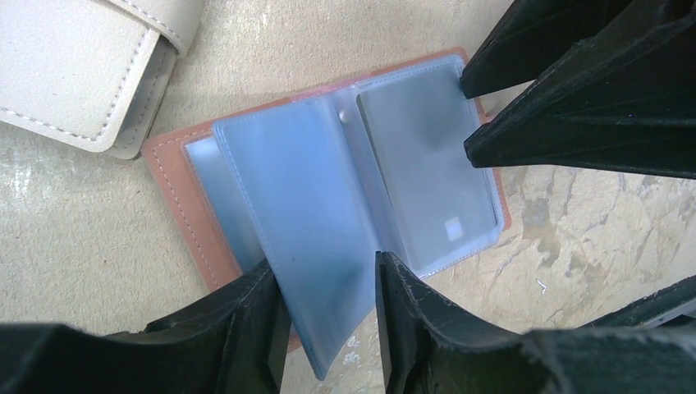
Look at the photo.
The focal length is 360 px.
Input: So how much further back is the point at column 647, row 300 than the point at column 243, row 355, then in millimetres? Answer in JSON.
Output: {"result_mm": 196}
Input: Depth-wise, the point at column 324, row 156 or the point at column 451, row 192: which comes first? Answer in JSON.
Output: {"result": "point at column 324, row 156"}
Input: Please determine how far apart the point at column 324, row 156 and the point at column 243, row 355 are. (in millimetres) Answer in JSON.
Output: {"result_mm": 79}
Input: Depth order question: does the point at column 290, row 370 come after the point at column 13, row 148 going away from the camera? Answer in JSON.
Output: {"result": true}
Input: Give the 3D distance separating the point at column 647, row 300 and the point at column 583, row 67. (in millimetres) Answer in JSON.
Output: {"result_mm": 280}
